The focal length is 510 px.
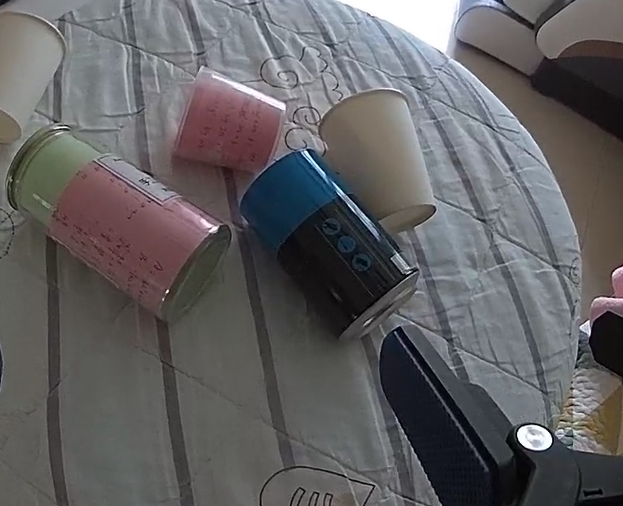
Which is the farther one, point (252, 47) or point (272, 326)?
point (252, 47)

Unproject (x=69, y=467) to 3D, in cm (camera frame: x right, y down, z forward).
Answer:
(-12.7, 12.5, 24.7)

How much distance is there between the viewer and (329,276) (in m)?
0.292

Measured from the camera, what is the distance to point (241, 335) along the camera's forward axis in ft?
1.021

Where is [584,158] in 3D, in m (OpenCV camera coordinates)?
(0.960, -0.282, 1.574)

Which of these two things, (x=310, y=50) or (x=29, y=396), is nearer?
(x=29, y=396)

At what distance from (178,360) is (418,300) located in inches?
6.51

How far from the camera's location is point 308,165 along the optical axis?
0.315 metres

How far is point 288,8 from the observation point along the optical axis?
479 mm

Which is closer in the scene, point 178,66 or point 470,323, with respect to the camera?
point 470,323

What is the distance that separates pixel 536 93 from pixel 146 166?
1.712 meters

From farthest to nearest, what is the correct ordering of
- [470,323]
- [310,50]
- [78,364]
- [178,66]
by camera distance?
1. [310,50]
2. [178,66]
3. [470,323]
4. [78,364]

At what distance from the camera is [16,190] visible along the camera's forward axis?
0.895ft

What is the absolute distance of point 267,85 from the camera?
1.370 ft

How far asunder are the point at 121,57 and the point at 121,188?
0.195 meters

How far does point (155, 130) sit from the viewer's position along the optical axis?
1.222 feet

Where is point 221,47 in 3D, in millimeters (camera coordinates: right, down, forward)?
(-77, -184, 431)

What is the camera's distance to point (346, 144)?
348 mm

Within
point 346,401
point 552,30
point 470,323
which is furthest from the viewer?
point 552,30

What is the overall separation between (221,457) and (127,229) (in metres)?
0.140

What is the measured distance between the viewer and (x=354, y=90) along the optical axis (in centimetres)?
43.7

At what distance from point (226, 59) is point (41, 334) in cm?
28.1

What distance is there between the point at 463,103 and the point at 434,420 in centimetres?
41.9
